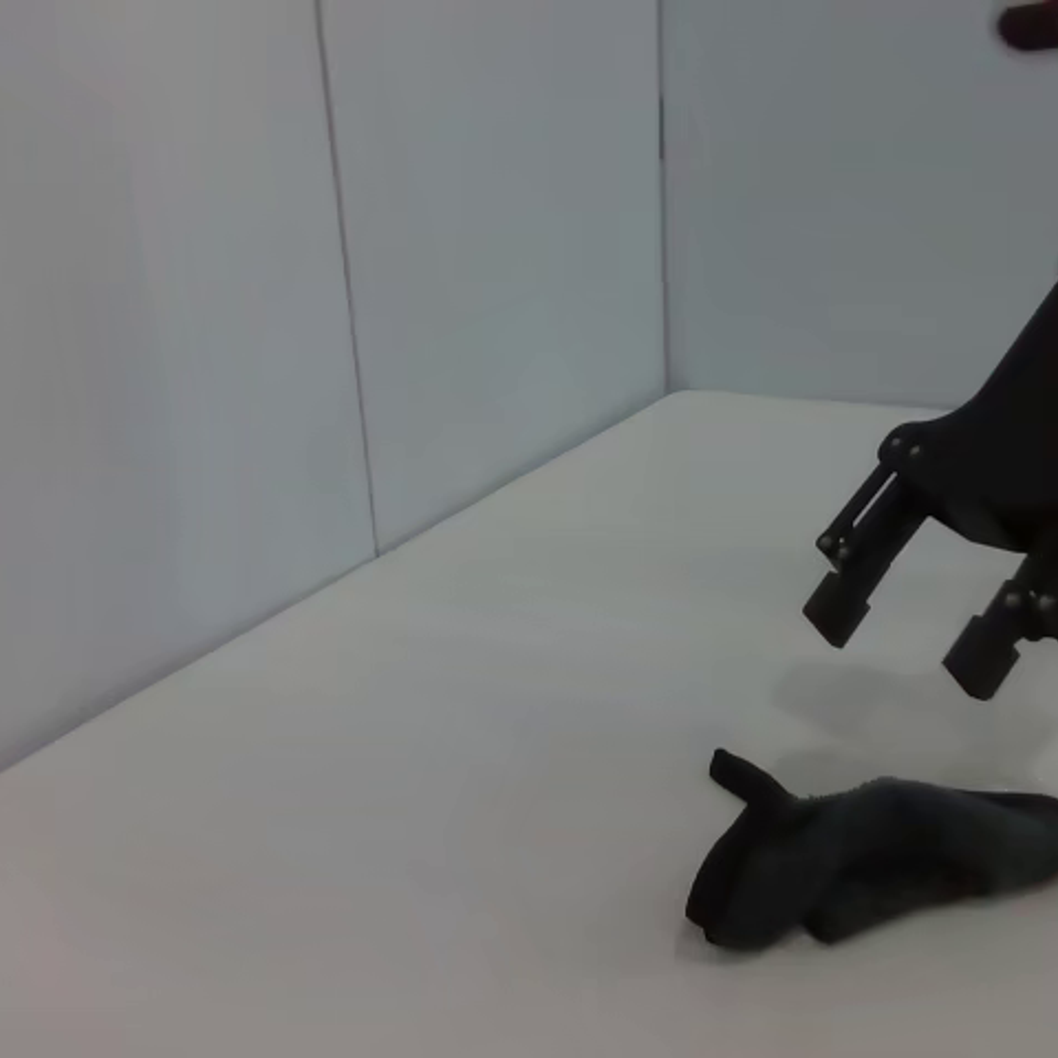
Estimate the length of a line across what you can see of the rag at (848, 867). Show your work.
Actual size ≈ 10.9 cm
Edge pixels: (711, 848), (1021, 891)
Apparent size = √((1021 - 711)² + (891 - 848)²) = 313 px
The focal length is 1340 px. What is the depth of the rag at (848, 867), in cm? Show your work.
Depth = focal length × actual size / apparent size = 1340 × 10.9 / 313 = 46.7 cm
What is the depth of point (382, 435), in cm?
76.1
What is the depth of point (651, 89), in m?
0.966
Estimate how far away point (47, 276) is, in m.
0.556
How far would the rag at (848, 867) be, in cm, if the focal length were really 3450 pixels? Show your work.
Depth = focal length × actual size / apparent size = 3450 × 10.9 / 313 = 120.1 cm
